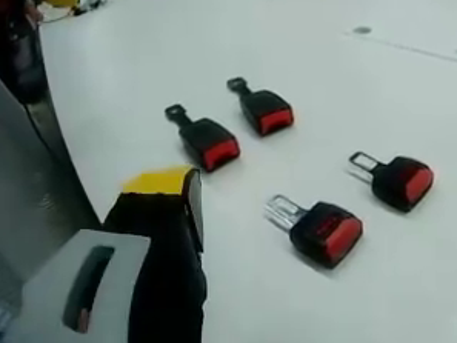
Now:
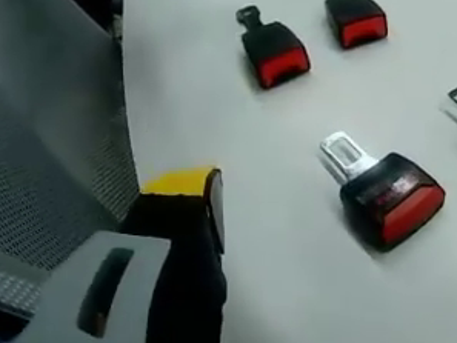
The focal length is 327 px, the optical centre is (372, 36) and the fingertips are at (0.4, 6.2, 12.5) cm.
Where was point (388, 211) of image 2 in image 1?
[328, 237]
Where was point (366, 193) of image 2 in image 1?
[309, 228]
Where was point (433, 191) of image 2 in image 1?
[354, 221]
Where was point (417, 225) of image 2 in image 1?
[349, 247]
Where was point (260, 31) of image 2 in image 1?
[193, 126]
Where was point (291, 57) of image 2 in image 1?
[225, 145]
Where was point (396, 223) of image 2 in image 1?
[335, 245]
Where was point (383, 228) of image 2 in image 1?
[327, 249]
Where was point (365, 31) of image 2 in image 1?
[277, 121]
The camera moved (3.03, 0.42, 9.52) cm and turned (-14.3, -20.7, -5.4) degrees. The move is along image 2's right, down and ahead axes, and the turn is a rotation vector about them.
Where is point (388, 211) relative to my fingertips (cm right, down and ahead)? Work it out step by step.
In image 1: (328, 237)
Lens distortion: too large to triangulate
Depth ≈ 16.0 cm
Right of the camera ≈ 0.9 cm
Down from the camera ≈ 9.6 cm
From the fingertips = (right, down, depth) - fingertips = (0.9, 9.6, 16.0) - (0.4, 6.2, 12.5) = (0.5, 3.4, 3.5) cm
Between the fingers? no
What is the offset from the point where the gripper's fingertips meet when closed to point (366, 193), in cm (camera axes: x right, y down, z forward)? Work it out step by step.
In image 1: (309, 228)
Lens distortion: too large to triangulate
Depth ≈ 17.0 cm
Right of the camera ≈ -0.3 cm
Down from the camera ≈ 8.9 cm
From the fingertips = (right, down, depth) - fingertips = (-0.3, 8.9, 17.0) - (0.4, 6.2, 12.5) = (-0.7, 2.7, 4.5) cm
Between the fingers? no
